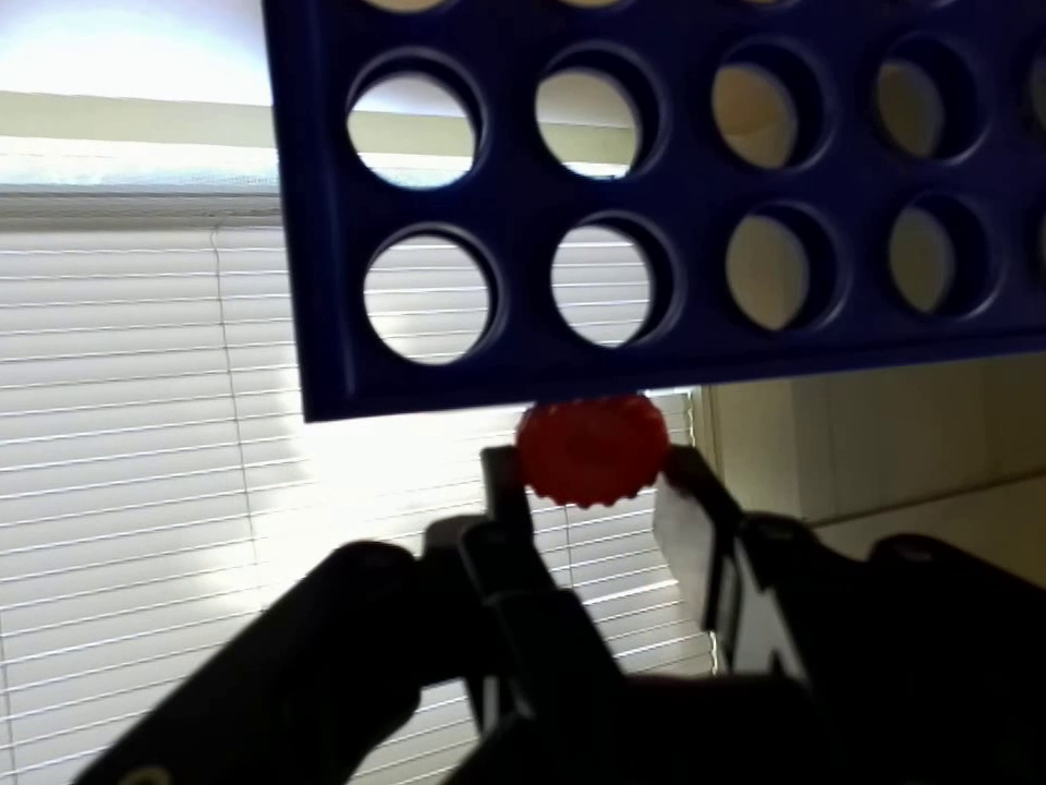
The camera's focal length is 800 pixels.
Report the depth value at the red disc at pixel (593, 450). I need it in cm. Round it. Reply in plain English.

Measured from the camera, the red disc at pixel (593, 450) is 16 cm away.

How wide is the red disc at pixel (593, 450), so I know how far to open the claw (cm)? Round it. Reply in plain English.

The width across the red disc at pixel (593, 450) works out to 2 cm.

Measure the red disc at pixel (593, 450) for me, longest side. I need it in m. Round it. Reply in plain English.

The true length of the red disc at pixel (593, 450), not its pixel size, is 0.03 m.

